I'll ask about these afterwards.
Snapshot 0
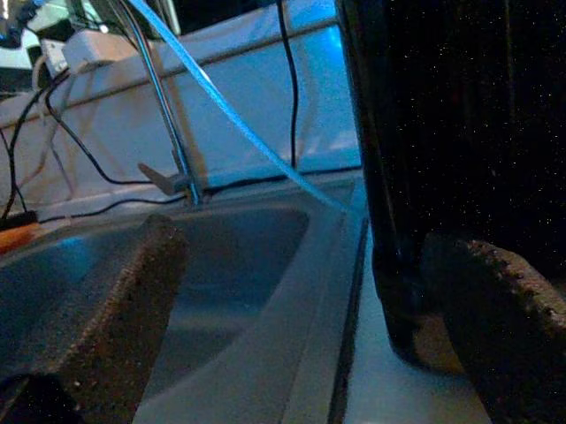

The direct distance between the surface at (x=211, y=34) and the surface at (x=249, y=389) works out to 45.3 centimetres.
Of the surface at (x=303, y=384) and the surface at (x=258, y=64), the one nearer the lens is the surface at (x=303, y=384).
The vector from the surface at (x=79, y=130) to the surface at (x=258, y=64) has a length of 34.4 centimetres.
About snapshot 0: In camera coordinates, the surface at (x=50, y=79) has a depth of 59.0 centimetres.
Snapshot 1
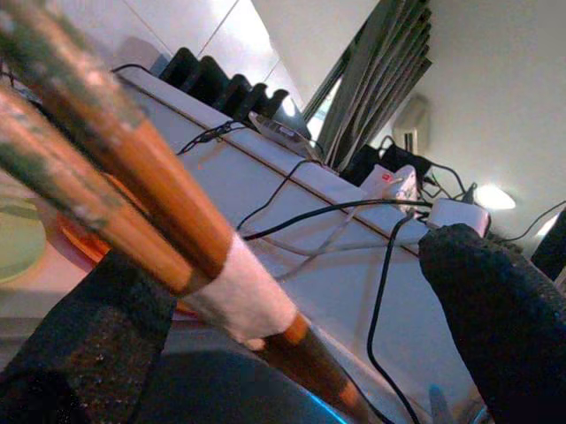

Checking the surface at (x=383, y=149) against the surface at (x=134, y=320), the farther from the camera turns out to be the surface at (x=383, y=149).
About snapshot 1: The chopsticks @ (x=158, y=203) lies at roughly 5.3 centimetres from the camera.
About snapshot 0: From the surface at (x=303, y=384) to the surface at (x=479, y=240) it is 9.9 centimetres.
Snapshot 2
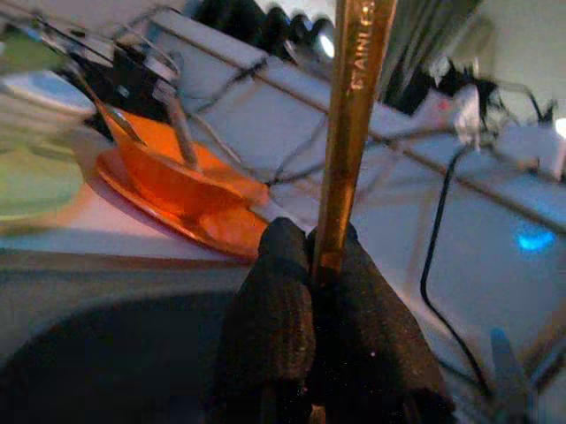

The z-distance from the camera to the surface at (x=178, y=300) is 25.2 centimetres.
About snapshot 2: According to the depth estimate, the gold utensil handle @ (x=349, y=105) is 5.8 centimetres from the camera.
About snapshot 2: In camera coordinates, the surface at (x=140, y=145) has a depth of 30.0 centimetres.
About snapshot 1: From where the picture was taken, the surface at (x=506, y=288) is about 7.0 centimetres away.
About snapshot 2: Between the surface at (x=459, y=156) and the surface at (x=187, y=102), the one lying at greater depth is the surface at (x=187, y=102).
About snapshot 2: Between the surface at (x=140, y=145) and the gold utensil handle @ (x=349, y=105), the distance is 27.8 centimetres.
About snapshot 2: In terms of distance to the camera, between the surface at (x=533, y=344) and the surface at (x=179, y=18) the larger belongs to the surface at (x=179, y=18).
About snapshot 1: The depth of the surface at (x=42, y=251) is 26.6 centimetres.
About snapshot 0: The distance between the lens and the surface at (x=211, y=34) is 47.3 centimetres.
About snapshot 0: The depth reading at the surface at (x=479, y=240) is 8.3 centimetres.
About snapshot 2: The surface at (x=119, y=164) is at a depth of 36.5 centimetres.
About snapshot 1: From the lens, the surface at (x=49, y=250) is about 29.8 centimetres away.
